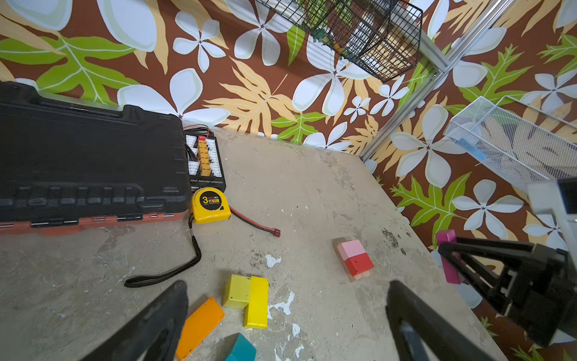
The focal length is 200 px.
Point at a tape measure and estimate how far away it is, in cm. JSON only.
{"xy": [211, 209], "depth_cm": 32.4}
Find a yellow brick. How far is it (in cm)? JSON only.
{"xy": [257, 309], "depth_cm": 27.5}
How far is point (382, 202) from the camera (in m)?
0.688
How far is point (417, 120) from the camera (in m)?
0.751
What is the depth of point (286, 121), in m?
0.621
